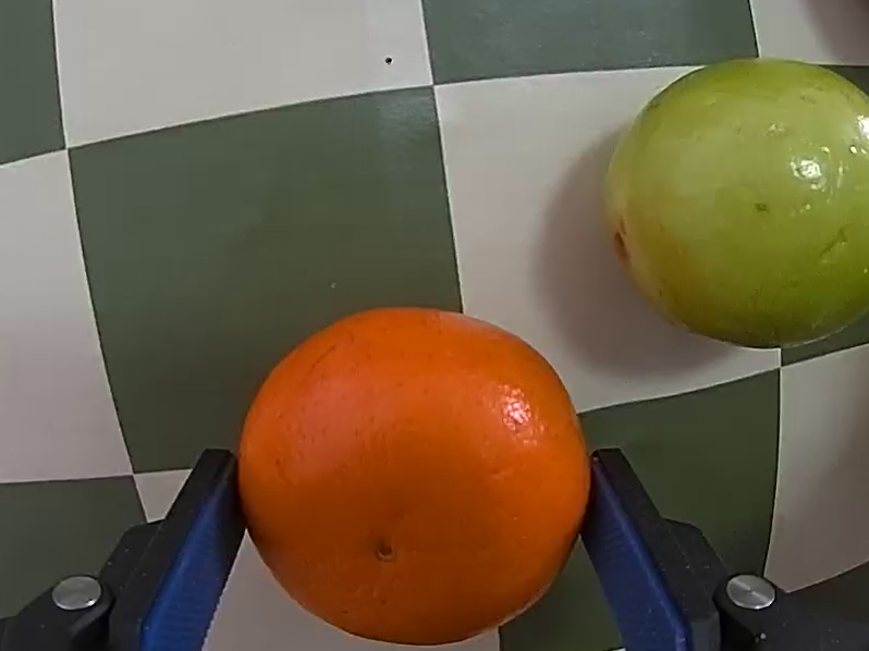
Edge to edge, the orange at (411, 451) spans 57 mm.
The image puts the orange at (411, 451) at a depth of 95 mm.
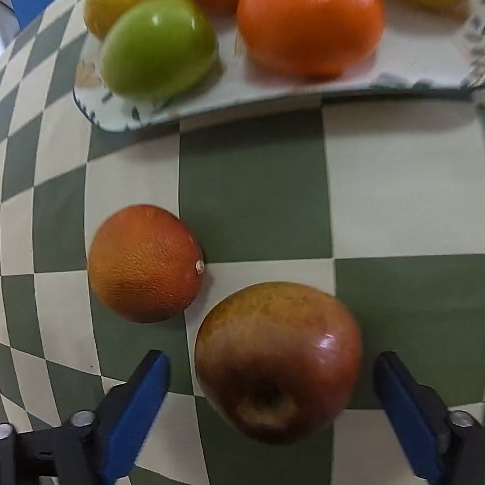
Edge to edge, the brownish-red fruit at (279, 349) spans 55 mm.
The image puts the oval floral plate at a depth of 105 mm.
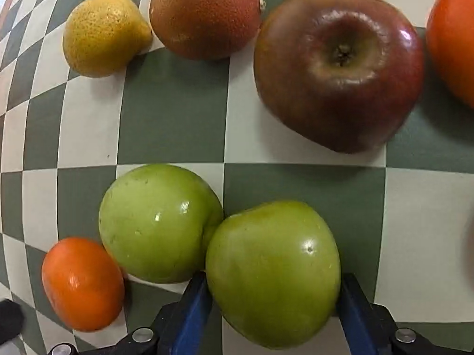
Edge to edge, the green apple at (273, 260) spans 49 mm.
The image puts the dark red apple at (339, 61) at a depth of 74 mm.
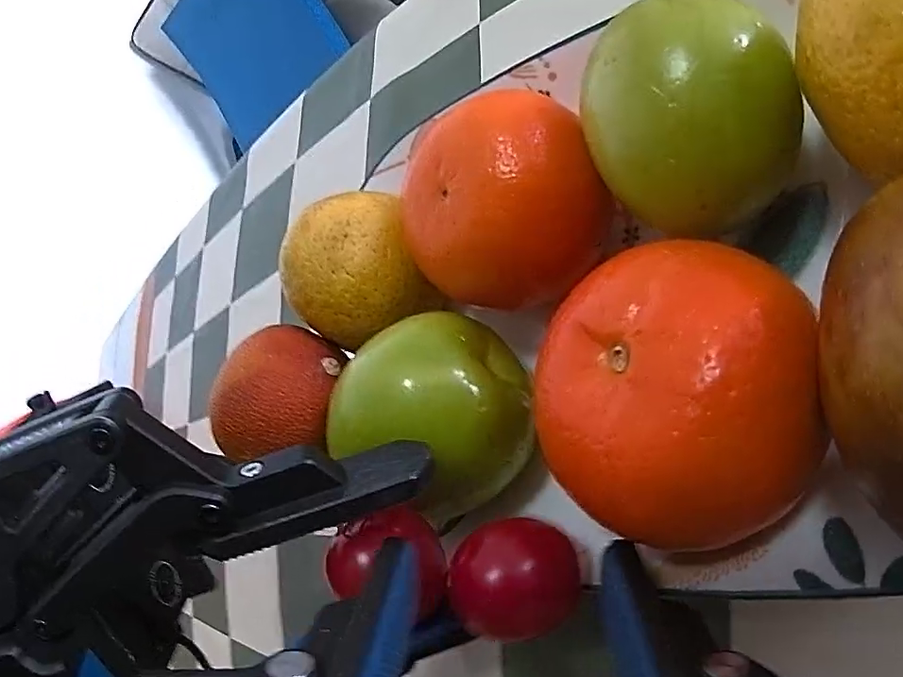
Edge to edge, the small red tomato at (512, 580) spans 32 mm.
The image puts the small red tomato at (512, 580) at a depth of 128 mm.
